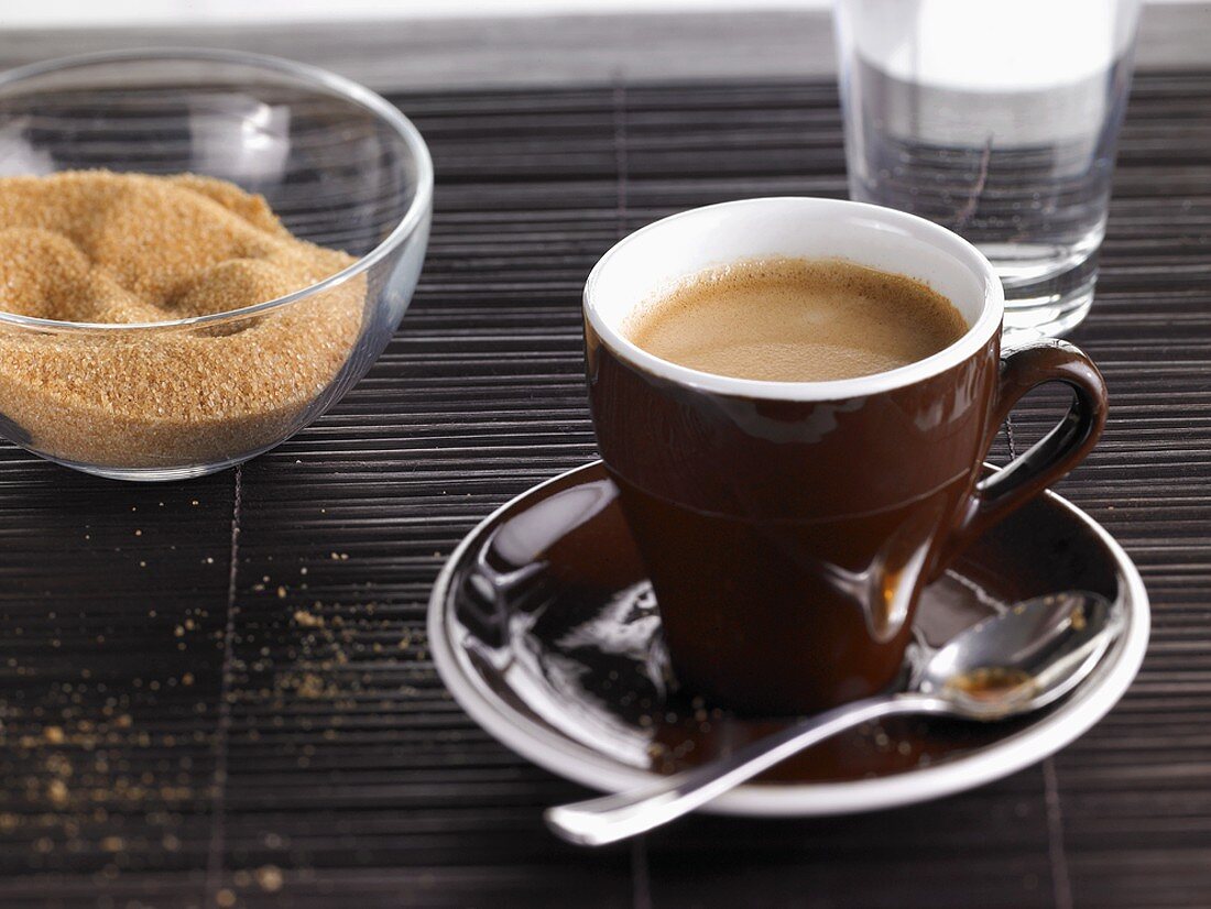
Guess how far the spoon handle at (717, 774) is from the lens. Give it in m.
Roughly 0.365 meters

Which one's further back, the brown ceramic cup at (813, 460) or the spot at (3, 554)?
The spot at (3, 554)

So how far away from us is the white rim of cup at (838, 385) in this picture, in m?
Roughly 0.370 meters

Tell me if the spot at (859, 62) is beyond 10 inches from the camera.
Yes

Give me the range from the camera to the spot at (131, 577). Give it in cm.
Roughly 45.9 centimeters

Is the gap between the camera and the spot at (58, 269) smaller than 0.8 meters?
Yes

